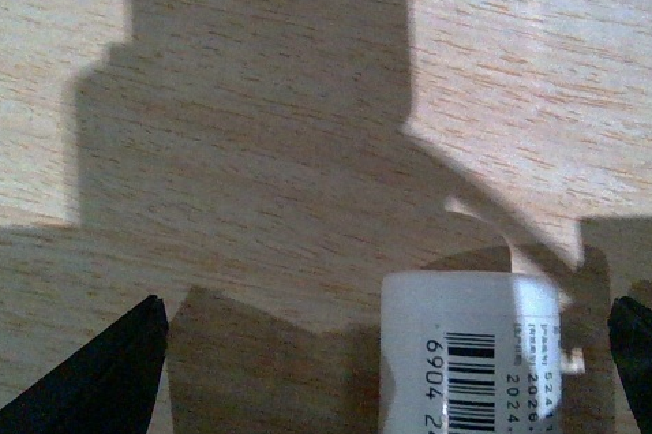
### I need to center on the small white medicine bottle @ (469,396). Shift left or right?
right

